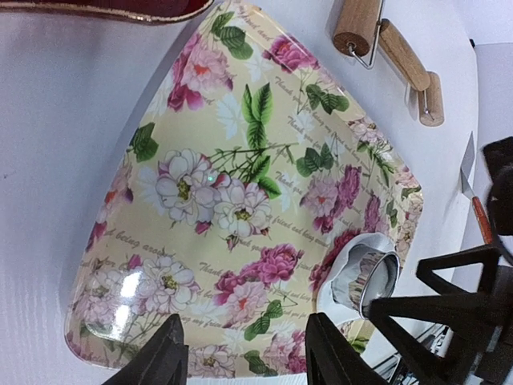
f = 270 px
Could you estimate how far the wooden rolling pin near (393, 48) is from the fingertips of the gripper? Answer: 24.9 centimeters away.
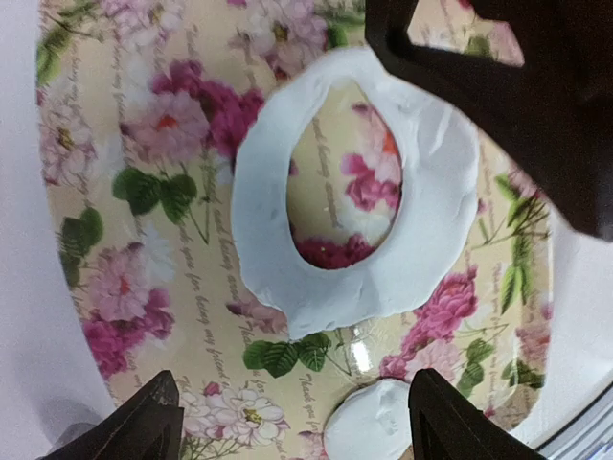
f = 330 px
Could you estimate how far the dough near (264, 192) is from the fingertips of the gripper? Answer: 7.2 centimeters away.
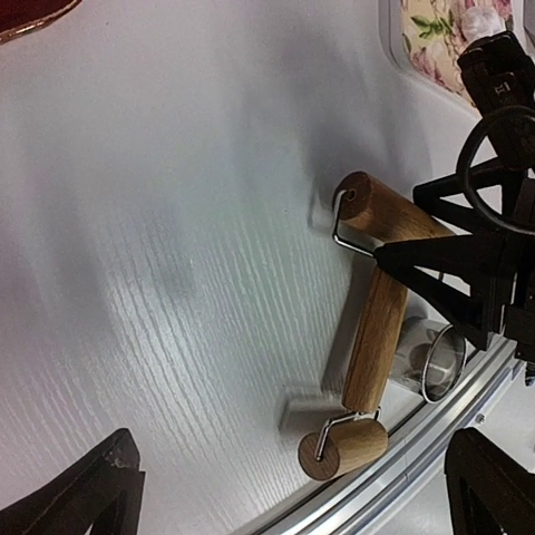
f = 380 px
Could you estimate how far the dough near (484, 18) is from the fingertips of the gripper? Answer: 33.7 centimeters away.
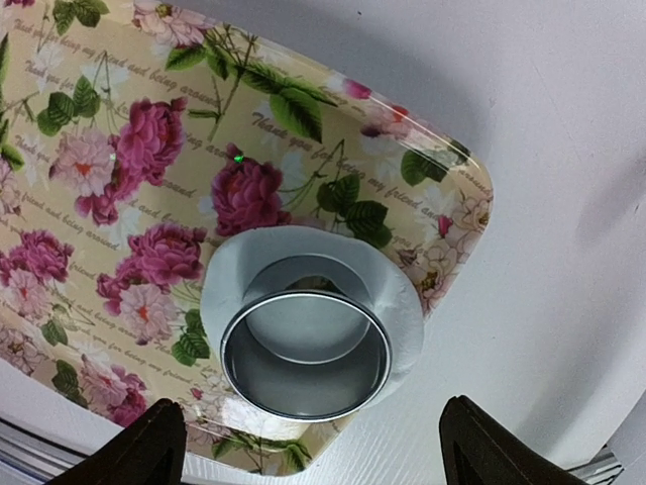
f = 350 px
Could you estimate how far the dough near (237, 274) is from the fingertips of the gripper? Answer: 7.4 centimeters away.
